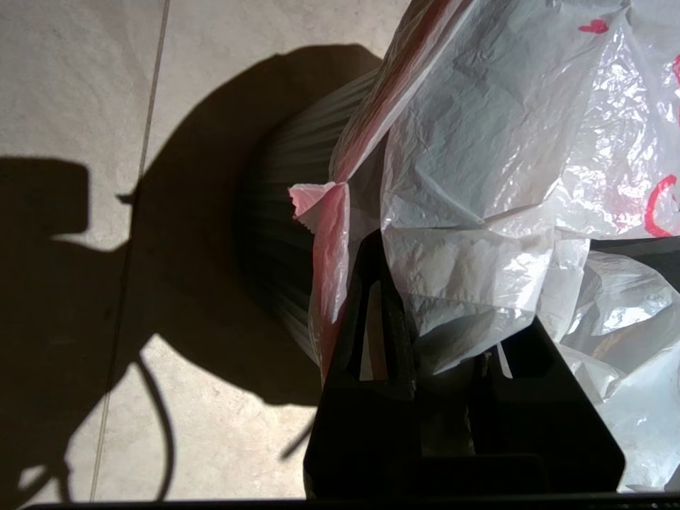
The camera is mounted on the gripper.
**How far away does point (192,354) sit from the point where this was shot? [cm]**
36.3

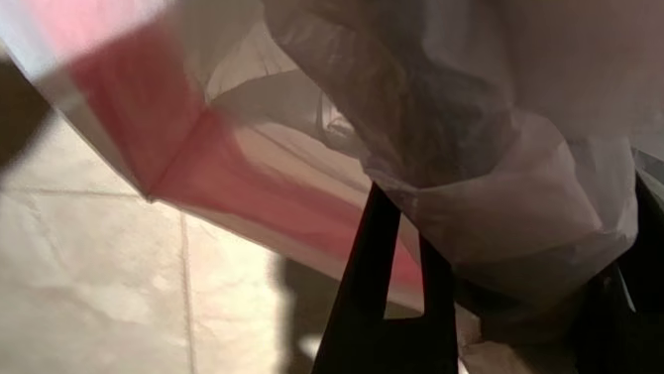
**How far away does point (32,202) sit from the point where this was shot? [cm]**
43.6

